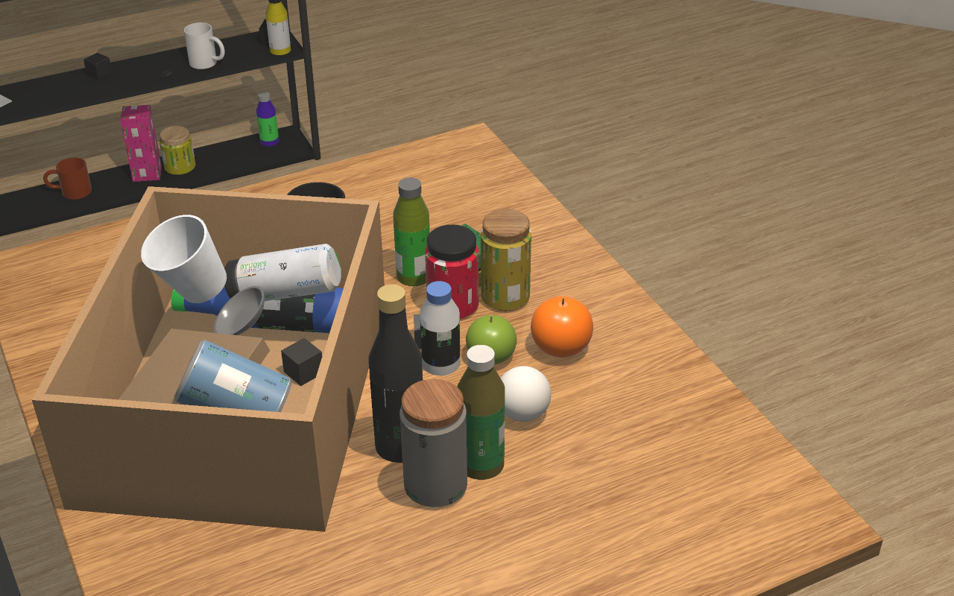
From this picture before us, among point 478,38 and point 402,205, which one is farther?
point 478,38

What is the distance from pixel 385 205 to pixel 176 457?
0.65m

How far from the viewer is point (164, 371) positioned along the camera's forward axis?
151.4 cm

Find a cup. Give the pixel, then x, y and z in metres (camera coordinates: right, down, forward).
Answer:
(178, 248), at (-0.371, -0.062, 1.650)

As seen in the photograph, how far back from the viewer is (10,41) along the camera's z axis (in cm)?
390.9

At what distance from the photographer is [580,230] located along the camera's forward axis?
1.91 metres

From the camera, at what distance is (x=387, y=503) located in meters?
1.51

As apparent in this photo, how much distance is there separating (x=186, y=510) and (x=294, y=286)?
313 millimetres

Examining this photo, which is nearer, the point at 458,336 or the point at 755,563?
the point at 755,563

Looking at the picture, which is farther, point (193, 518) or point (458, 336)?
point (458, 336)

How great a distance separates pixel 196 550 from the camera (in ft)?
4.77

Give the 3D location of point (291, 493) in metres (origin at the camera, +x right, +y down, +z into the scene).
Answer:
(-0.201, 0.212, 1.441)

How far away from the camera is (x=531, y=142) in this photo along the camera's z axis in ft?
11.36

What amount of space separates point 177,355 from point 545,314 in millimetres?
453

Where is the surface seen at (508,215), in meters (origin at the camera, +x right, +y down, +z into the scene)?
(0.041, -0.107, 1.722)

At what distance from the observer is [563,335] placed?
5.418 ft

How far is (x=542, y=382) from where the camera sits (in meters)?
1.58

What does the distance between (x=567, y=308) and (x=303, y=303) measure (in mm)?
336
